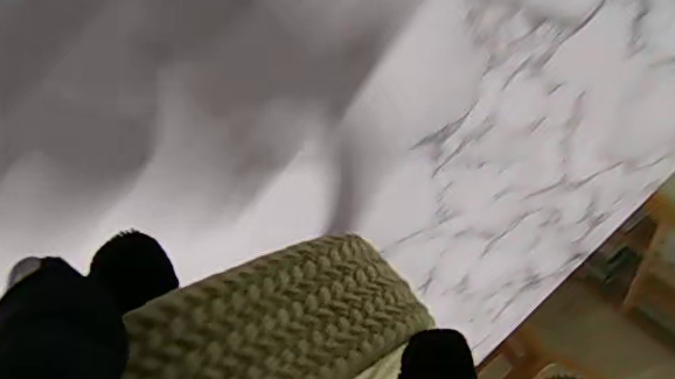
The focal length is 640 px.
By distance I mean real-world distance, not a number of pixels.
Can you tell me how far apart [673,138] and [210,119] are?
13.32 inches

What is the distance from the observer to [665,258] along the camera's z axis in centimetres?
68.3

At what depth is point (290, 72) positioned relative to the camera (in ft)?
0.547

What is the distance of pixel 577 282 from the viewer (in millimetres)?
697

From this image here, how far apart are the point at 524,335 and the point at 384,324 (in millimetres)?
601

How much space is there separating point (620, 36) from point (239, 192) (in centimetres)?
17.7

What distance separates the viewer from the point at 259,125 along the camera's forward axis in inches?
6.71

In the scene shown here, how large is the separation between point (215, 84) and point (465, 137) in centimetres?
11.8

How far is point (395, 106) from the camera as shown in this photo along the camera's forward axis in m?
0.204

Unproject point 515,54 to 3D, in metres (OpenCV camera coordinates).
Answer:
(0.059, -0.044, 0.232)

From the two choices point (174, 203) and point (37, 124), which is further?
point (174, 203)

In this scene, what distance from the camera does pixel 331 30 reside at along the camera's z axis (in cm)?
16.7

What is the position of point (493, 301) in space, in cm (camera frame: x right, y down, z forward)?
(9.4, 6.9, 39.1)

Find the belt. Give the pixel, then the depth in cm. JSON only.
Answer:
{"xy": [248, 348], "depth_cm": 10.4}

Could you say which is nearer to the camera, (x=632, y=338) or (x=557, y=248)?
(x=557, y=248)

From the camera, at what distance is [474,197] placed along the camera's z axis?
0.282m

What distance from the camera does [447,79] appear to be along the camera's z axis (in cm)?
21.4
